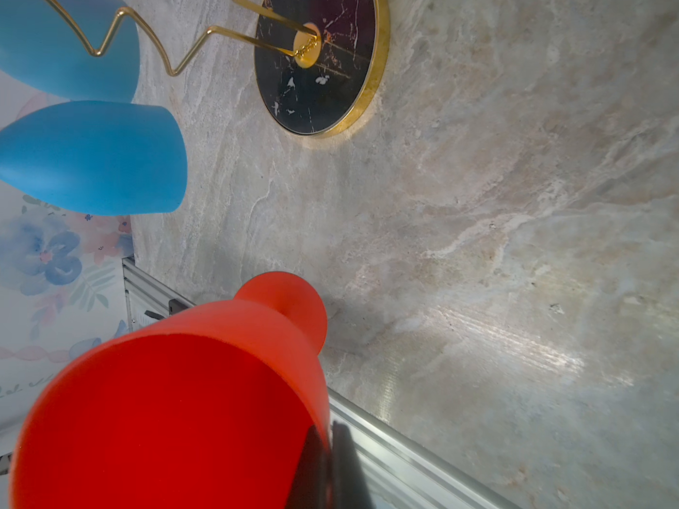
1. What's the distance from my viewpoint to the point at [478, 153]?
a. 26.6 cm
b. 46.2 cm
a
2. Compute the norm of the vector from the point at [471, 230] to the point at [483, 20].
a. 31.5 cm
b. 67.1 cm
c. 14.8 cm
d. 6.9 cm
c
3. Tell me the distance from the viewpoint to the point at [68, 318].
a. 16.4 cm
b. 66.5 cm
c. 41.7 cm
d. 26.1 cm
b
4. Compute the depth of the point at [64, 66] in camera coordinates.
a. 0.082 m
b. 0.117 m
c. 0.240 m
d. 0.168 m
c
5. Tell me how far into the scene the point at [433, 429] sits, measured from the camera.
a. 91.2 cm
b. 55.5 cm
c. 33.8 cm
c
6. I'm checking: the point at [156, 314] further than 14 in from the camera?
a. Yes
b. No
a
